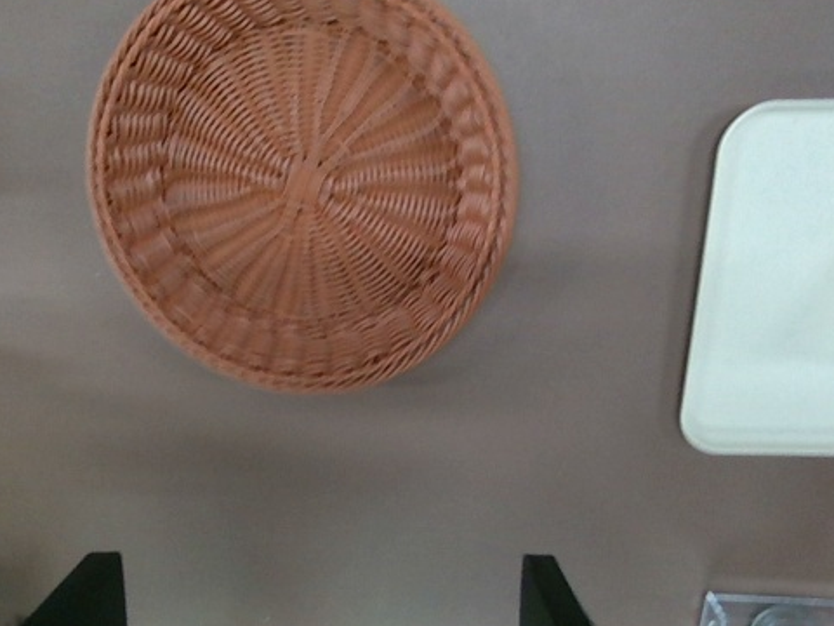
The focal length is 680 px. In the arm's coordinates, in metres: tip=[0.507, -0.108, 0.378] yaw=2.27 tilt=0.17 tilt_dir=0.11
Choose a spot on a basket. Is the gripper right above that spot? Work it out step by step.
Basket: at (301, 157)
Going straight down, the gripper lands at: (404, 272)
Error right in the picture ≈ -0.075 m
Error up in the picture ≈ 0.083 m
Picture right, in the arm's axes = (cos(yaw), sin(yaw)) = (cos(2.27), sin(2.27)) = (-0.644, 0.765)
Picture up, in the arm's axes = (-sin(yaw), cos(yaw)) = (-0.765, -0.644)
Move = error right * picture right + error up * picture up = -0.075 * (-0.644, 0.765) + 0.083 * (-0.765, -0.644) = (-0.015, -0.111) m
Target = tip + move = (0.507, -0.108) + (-0.015, -0.111) = (0.492, -0.219) m
Length of the move = sqrt((-0.015)^2 + (-0.111)^2) = 0.112 m
Lined up (within 0.02 m)? 0.112 >= 0.02, so no
